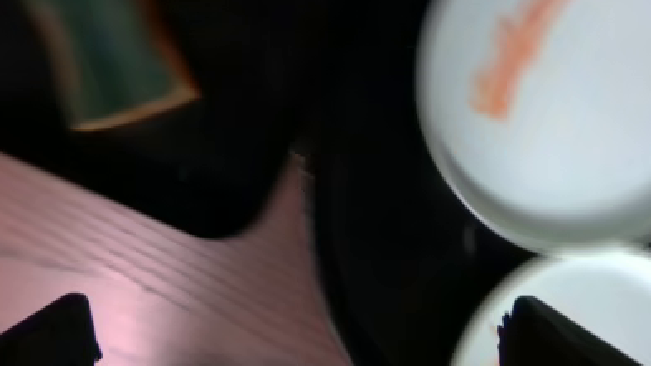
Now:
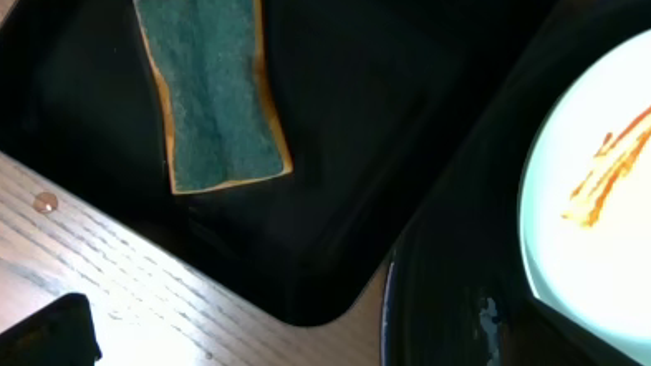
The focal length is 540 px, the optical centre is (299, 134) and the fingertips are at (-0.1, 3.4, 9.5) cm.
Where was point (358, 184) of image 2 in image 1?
[265, 101]
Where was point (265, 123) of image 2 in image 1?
[160, 50]
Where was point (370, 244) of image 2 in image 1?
[272, 149]
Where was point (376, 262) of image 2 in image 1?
[277, 164]
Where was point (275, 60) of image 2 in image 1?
out of view
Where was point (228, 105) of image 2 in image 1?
[116, 36]
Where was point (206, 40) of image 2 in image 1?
out of view
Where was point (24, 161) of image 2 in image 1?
out of view
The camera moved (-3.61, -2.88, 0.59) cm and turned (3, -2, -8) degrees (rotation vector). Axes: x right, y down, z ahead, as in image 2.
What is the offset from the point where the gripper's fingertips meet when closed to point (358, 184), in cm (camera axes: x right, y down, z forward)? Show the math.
Match in image 1: (265, 101)
Lens distortion: small
With the camera's turn undone = (265, 101) rotated by (-3, 2, 8) degrees = (287, 126)
Shift in x = 287 - 358 = -71 px
Pixels from centre = 287 - 299 = -12 px
Depth = (focal length * move right - pixels from centre * move ahead) / shift = (540 * (-3.61) - (-12) * 0.59) / (-71) = (-1949.4 - (-7.08)) / (-71) = -1942.32 / (-71) = 27.4 cm
Right of the camera = (x - centre x) * depth / focal length = (358 - 299) * 27.4 / 540 = 3.0 cm
Down from the camera = (y - centre y) * depth / focal length = (184 - 134) * 27.4 / 540 = 2.5 cm
From the fingertips = (right, down, depth) - fingertips = (3.0, 2.5, 27.4) - (-0.1, 3.4, 9.5) = (3.1, -0.9, 17.9) cm
Between the fingers? no
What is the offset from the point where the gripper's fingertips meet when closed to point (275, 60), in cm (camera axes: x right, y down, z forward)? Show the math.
Match in image 1: out of view, so can't triangulate
Depth by eye ~ 26.3 cm
Right of the camera = (x - centre x) * depth / focal length = (275 - 299) * 26.3 / 540 = -1.2 cm
Down from the camera = (y - centre y) * depth / focal length = (60 - 134) * 26.3 / 540 = -3.6 cm
From the fingertips = (right, down, depth) - fingertips = (-1.2, -3.6, 26.3) - (-0.1, 3.4, 9.5) = (-1.1, -7.0, 16.8) cm
Between the fingers? no
